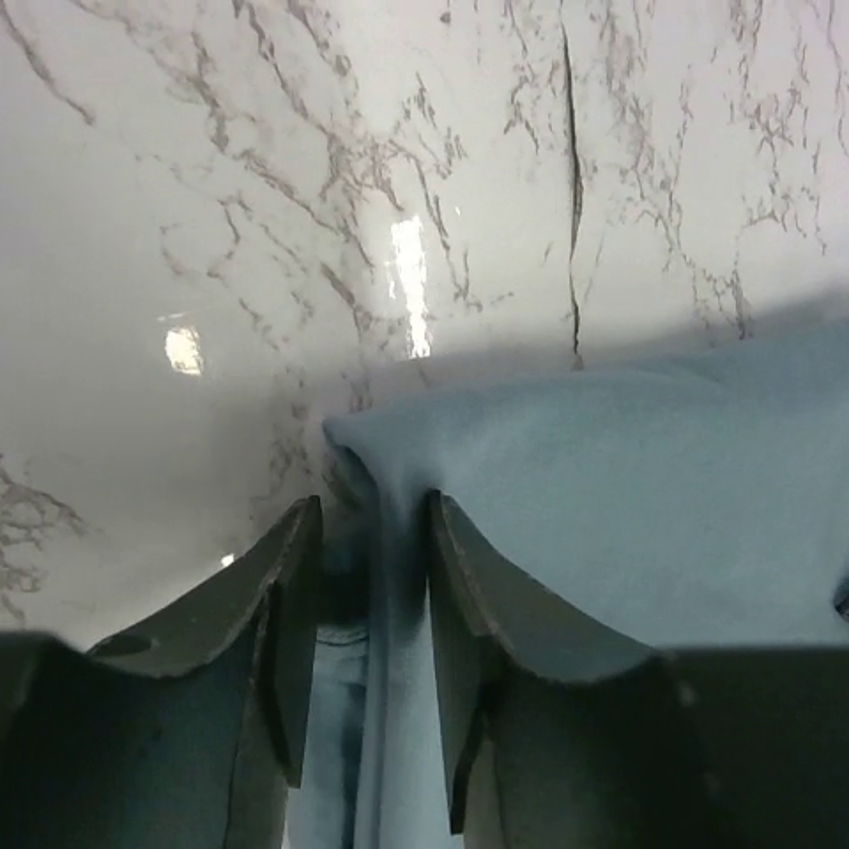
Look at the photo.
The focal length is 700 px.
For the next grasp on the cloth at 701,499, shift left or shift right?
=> right
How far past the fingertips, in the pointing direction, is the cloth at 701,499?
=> 35mm
